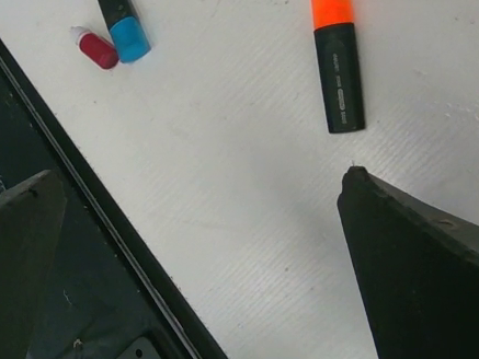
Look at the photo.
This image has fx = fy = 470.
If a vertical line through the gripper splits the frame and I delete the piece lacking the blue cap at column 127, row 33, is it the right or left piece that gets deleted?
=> Right.
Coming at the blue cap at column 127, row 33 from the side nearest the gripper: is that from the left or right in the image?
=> Right.
